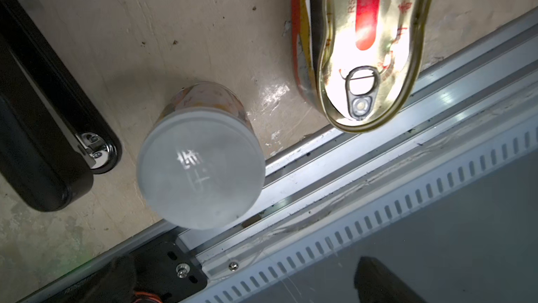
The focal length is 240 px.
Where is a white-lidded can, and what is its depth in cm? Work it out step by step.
Position in the image: (200, 165)
Endpoints: (154, 127), (259, 194)
Size in the image = √((259 − 154)² + (194 − 127)²) = 125 px
Actual size ≈ 6.2 cm
Distance = focal length × actual size ÷ size in the image = 240 × 6.2 ÷ 125 = 11.9 cm
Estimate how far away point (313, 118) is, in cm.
19.5
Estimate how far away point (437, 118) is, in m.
0.21
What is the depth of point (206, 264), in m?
0.23
